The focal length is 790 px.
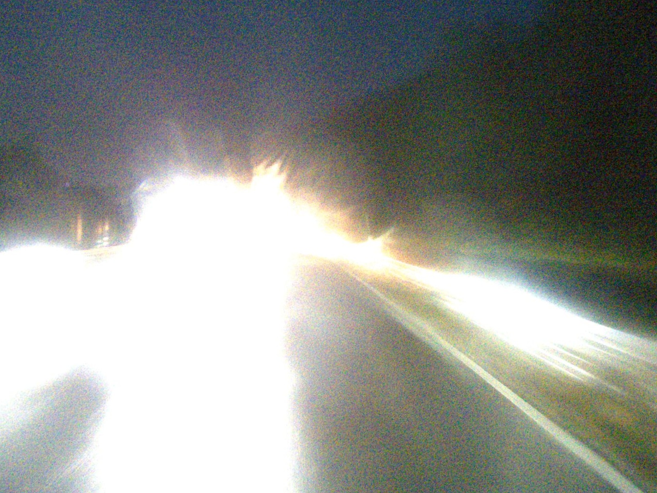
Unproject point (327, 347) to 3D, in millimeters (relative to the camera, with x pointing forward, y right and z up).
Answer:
(10176, -6, -1235)

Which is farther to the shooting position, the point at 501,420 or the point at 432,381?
the point at 432,381

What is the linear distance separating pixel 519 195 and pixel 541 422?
20.1m

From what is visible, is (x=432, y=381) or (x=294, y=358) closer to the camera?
(x=432, y=381)

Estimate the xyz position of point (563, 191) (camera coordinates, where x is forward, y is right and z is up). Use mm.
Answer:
(22463, 6698, 1485)

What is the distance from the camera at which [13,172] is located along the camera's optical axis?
1795 centimetres

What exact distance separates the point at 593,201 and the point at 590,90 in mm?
7874

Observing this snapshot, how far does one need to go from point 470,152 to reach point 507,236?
5.89 m

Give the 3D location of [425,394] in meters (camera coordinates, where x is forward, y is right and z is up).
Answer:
(7.46, 0.91, -1.33)

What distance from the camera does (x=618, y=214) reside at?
54.8 feet

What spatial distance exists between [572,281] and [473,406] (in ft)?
25.8

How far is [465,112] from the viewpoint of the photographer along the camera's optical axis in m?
47.5

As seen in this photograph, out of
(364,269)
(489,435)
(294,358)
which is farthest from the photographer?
(364,269)

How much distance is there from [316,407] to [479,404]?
4.83 feet

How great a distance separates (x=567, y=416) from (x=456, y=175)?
79.6 ft

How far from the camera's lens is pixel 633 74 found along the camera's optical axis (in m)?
24.5

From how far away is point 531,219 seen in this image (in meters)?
21.4

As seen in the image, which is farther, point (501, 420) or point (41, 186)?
point (41, 186)

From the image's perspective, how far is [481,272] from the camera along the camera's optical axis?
61.4 feet

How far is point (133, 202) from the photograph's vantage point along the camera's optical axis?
36409 mm

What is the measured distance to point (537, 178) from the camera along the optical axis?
2426cm

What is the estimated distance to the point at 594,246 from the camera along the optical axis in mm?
15172

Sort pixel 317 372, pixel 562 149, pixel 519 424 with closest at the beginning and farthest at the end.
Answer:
pixel 519 424 < pixel 317 372 < pixel 562 149
